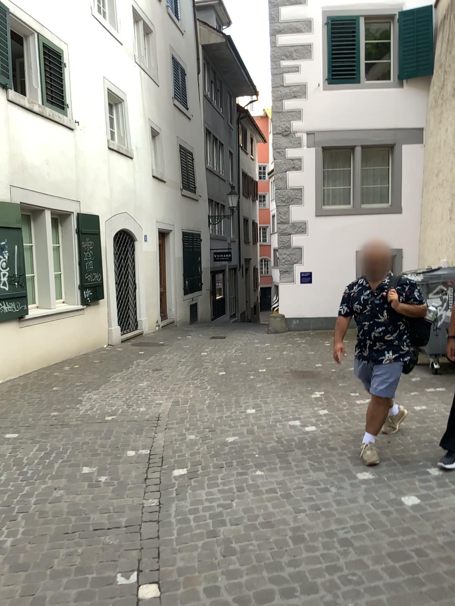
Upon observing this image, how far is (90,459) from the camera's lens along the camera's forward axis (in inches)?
162

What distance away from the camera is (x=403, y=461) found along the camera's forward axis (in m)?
3.60

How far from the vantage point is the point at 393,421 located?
4.23m

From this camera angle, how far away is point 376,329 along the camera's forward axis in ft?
12.3

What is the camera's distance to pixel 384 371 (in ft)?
12.3

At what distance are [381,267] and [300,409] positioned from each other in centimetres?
188

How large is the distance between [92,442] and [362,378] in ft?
8.03

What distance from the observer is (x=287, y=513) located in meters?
2.98

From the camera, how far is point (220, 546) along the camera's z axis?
2680 mm

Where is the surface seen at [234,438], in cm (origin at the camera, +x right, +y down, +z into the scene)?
(7, 124, 442)

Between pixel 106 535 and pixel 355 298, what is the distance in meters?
2.36

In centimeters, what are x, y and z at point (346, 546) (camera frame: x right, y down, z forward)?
(61, 128, 258)

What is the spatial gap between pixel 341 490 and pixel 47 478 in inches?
84.1

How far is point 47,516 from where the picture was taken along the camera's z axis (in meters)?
3.15

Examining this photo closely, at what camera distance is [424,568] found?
2336 mm

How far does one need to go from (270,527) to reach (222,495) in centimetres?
56

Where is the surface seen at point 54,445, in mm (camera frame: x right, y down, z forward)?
(-1526, 1320, 4473)
